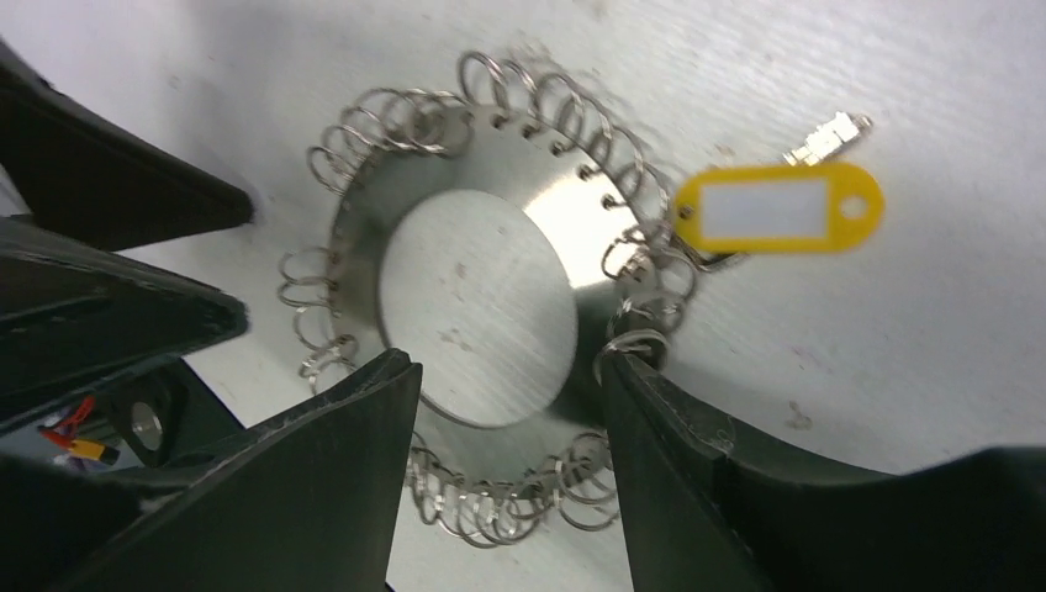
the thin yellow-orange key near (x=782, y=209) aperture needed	22 millimetres
